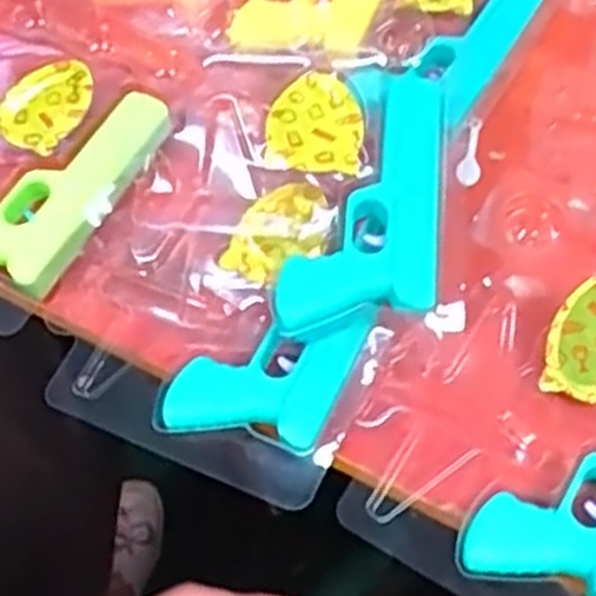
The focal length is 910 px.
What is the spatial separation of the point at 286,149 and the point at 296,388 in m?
0.098

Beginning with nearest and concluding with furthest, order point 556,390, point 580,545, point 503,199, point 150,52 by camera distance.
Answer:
point 580,545, point 556,390, point 503,199, point 150,52

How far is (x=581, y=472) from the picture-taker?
0.332 m

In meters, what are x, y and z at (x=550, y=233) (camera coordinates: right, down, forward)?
(0.111, -0.028, 0.395)

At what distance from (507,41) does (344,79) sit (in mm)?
98

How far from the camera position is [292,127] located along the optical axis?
1.231ft

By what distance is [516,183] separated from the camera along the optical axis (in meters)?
0.389

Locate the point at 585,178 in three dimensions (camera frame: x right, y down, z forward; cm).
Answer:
(13.1, -5.4, 40.9)

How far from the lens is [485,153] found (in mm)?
428

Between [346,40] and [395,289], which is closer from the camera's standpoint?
[395,289]

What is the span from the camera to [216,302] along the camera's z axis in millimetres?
386

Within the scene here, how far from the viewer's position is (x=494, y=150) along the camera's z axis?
42.6cm

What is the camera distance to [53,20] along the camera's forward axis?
46.1 cm

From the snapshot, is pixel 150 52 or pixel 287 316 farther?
pixel 150 52

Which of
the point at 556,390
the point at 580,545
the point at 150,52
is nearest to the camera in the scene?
the point at 580,545

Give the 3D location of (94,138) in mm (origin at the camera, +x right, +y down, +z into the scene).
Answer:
(-92, -72, 414)

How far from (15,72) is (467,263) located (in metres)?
0.233

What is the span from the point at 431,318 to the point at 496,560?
9.9 centimetres

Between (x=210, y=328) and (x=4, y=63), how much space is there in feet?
0.561

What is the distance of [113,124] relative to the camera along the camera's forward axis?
16.42 inches

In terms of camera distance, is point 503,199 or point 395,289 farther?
point 503,199

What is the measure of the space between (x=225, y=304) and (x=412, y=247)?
84 millimetres

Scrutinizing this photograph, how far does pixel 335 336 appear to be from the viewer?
0.356m
